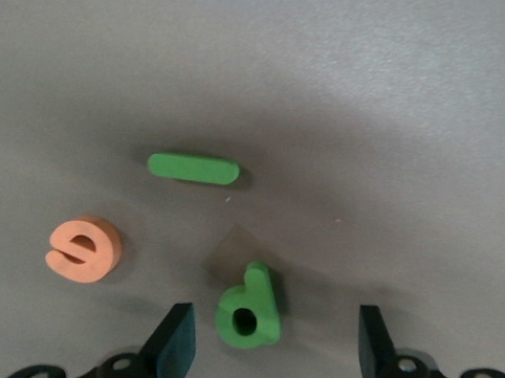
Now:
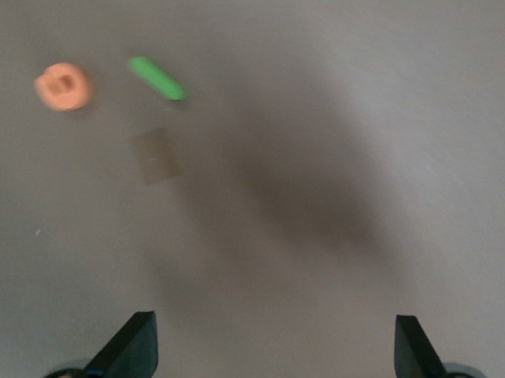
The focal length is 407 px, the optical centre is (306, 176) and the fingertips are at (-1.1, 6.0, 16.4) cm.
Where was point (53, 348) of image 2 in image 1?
out of view
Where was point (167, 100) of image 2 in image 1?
[222, 186]
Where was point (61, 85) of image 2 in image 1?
[79, 250]
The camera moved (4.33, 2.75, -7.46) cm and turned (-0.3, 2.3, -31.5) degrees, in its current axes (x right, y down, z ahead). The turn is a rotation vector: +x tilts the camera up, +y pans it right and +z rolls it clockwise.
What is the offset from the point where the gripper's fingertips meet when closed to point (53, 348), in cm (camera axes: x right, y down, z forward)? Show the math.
In image 1: out of view, so can't triangulate
Estimated depth ≈ 26.3 cm
Right of the camera ≈ -16.5 cm
Down from the camera ≈ 11.3 cm
From the fingertips = (right, down, depth) − fingertips = (-16.5, 11.3, 26.3) − (-1.1, 6.0, 16.4) = (-15.4, 5.3, 9.9) cm
Between the fingers? no
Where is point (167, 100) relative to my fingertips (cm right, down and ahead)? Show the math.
In image 1: (222, 186)
Lens distortion: small
Corrected for the turn = (222, 186) rotated by (0.3, -2.3, 31.5) degrees = (213, 134)
Parallax in x = 213 − 167 = 46 px
Pixels from centre = 213 − 306 = -93 px
Depth = (focal length × move right − pixels from centre × move ahead) / parallax = (407 × 4.33 − (-93) × (-7.46)) / 46 = (1762.31 − 693.78) / 46 = 1068.53 / 46 = 23.2 cm
Right of the camera = (x − centre x) × depth / focal length = (167 − 306) × 23.2 / 407 = -7.9 cm
Down from the camera = (y − centre y) × depth / focal length = (100 − 176) × 23.2 / 407 = -4.3 cm
From the fingertips = (right, down, depth) − fingertips = (-7.9, -4.3, 23.2) − (-1.1, 6.0, 16.4) = (-6.8, -10.3, 6.8) cm
Between the fingers? no
